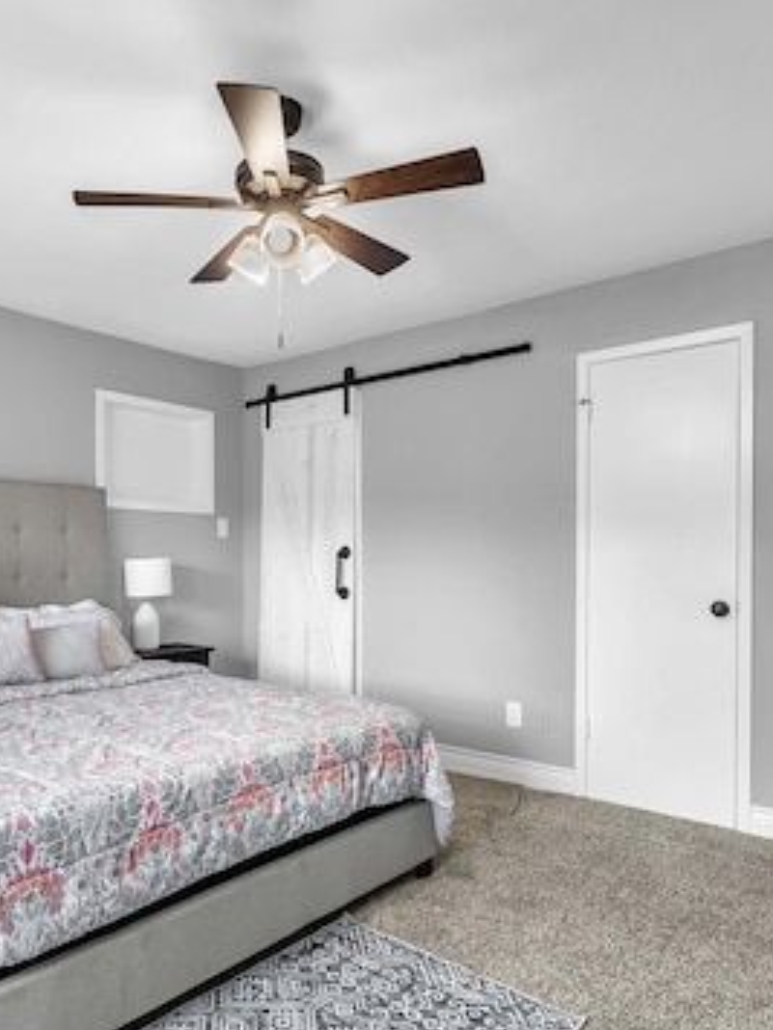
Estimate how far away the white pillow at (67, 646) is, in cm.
339.6
